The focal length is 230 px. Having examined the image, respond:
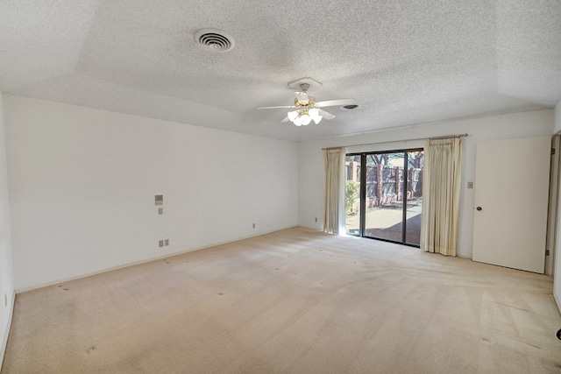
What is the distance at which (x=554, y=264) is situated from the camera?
3.47m

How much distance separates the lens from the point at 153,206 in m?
4.18

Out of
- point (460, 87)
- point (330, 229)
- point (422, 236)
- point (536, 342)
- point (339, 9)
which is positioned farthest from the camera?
point (330, 229)

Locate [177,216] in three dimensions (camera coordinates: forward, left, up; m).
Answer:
(4.50, 1.97, -0.57)

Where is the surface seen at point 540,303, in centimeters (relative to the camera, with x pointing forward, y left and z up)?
(273, -303, -136)

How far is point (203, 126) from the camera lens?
480 cm

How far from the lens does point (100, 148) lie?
3.57 meters

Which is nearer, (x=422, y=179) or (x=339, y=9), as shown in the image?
(x=339, y=9)

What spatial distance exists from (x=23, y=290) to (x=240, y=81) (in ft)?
12.6

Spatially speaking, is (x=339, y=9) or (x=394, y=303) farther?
(x=394, y=303)

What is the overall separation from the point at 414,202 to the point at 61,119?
6292 millimetres

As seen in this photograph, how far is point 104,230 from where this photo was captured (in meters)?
3.64

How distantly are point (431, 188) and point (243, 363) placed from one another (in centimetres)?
453

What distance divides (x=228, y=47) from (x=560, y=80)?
11.4ft

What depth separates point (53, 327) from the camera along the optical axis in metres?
2.33

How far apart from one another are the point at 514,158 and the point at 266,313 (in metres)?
4.46

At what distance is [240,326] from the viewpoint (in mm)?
2342

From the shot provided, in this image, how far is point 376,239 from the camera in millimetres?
5488

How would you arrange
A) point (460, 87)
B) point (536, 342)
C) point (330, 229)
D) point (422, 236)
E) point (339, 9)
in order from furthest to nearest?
point (330, 229), point (422, 236), point (460, 87), point (536, 342), point (339, 9)

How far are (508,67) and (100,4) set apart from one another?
140 inches

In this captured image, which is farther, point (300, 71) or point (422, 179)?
point (422, 179)

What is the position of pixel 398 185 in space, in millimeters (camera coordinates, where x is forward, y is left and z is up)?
(5469, -2745, 41)

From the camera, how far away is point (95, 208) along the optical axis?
355 centimetres
